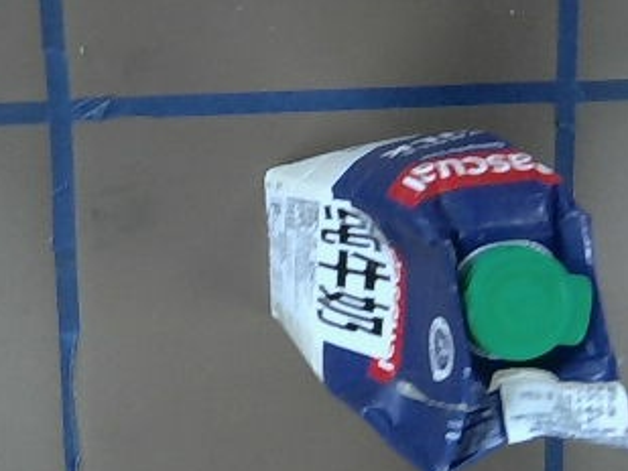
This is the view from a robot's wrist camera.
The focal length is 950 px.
What's the distance from my viewpoint to the surface at <482, 338>, in inches? No need to be exact. Don't use digits.
Ten inches

What's the distance to the surface at <503, 80> from the camera position, in inches? No need to be exact. Don't use digits.
Eighteen inches

What is the depth value of the surface at <100, 388>, in inches? No need to be exact. Don't use digits.
Seventeen inches

Find the depth of the surface at <620, 364>. Give it in inches. No need to be exact. Don't use digits.
Nineteen inches

Is the surface at <259, 206> more in the foreground than the surface at <431, 273>?
No

Could you estimate how far the surface at <425, 199> is from the camera, in inches? No need to be exact. Don't use digits.
Eleven inches

The surface at <431, 273> and the surface at <482, 338>: distance, in inches? No need to be exact. Don't use digits.
One inch

How far apart are the surface at <100, 388> and the surface at <620, 364> in real space, point to point, in inches? No need to be exact. Don't use digits.
Ten inches

